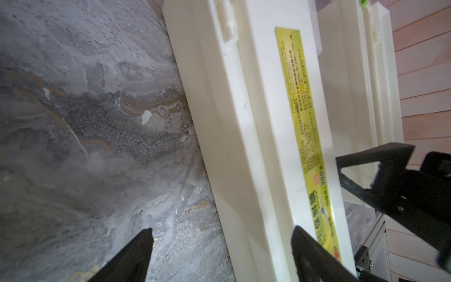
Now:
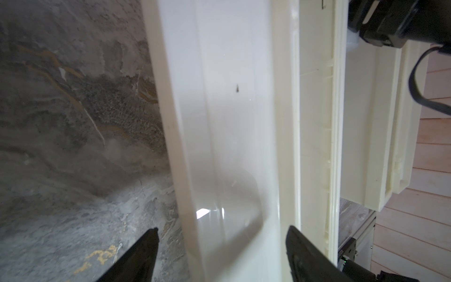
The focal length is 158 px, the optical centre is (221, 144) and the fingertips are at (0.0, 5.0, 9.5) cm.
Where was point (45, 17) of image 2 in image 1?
[32, 45]
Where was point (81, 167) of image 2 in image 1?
[63, 181]
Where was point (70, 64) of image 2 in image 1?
[54, 84]
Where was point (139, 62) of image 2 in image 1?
[121, 80]
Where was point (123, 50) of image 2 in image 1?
[105, 70]
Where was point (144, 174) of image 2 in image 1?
[129, 185]
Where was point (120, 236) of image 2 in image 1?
[104, 254]
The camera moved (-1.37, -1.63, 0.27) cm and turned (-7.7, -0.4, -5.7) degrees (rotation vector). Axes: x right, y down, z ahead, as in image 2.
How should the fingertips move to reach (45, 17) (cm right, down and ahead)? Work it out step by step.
Same point in image 1: (32, 45)
Lens distortion: small
Corrected for the turn = (32, 45) rotated by (7.7, 0.4, 5.7) degrees = (27, -8)
Shift in y = -8 − 17 = -25 px
Pixels from centre = -8 − 144 = -152 px
Depth = (focal length × move down − pixels from centre × move ahead) ÷ shift = (158 × (-1.63) − (-152) × 0.27) ÷ (-25) = (-257.54 − (-41.04)) ÷ (-25) = -216.5 ÷ (-25) = 8.7 cm
Right of the camera ≈ -9.6 cm
Down from the camera ≈ -6.6 cm
Offset = (right, down, depth) − fingertips = (-9.6, -6.6, 8.7) − (0.0, 5.0, 9.5) = (-9.6, -11.6, -0.8) cm
Would the fingertips close on that exact spot? no
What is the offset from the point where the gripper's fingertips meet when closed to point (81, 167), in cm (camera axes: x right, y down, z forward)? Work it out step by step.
Same point in image 1: (63, 181)
Lens distortion: small
Corrected for the turn = (63, 181) rotated by (7.7, 0.4, 5.7) degrees = (66, 144)
Shift in y = 144 − 167 = -23 px
Pixels from centre = 144 − 144 = 0 px
Depth = (focal length × move down − pixels from centre × move ahead) ÷ shift = (158 × (-1.63) − 0 × 0.27) ÷ (-23) = (-257.54 − 0) ÷ (-23) = -257.54 ÷ (-23) = 11.2 cm
Right of the camera = (x − centre x) × depth ÷ focal length = (81 − 221) × 11.2 ÷ 158 = -9.9 cm
Down from the camera = (y − centre y) × depth ÷ focal length = (167 − 144) × 11.2 ÷ 158 = 1.6 cm
Offset = (right, down, depth) − fingertips = (-9.9, 1.6, 11.2) − (0.0, 5.0, 9.5) = (-9.9, -3.4, 1.7) cm
Would the fingertips close on that exact spot? no
